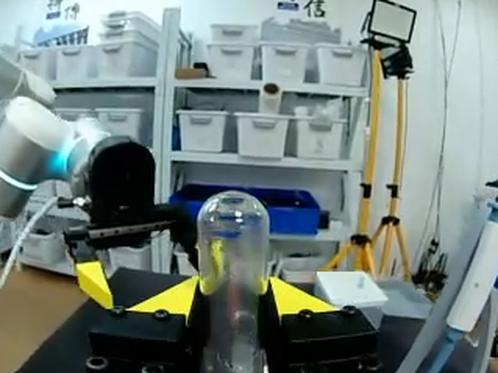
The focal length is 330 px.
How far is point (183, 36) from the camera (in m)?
2.122
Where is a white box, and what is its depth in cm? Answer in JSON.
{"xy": [203, 128], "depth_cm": 186.3}
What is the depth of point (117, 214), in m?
0.315
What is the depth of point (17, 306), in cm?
155.1
